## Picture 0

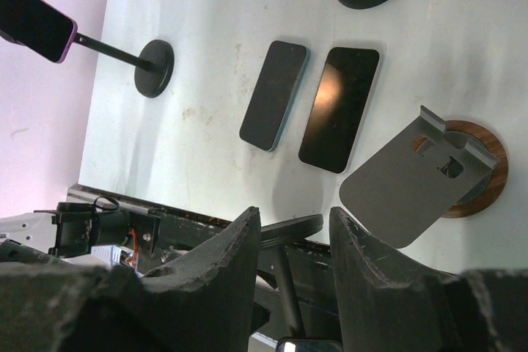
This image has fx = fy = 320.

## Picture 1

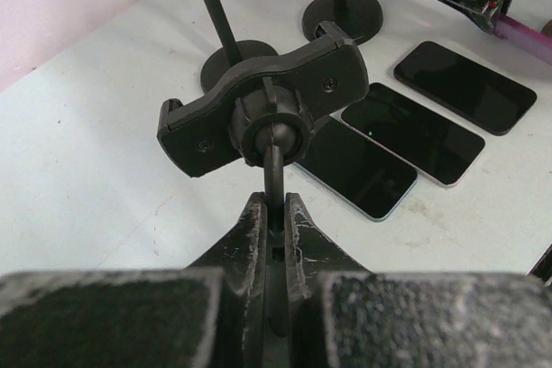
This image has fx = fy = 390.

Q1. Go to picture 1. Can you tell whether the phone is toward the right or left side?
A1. Right.

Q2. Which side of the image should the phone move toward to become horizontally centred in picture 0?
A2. Left.

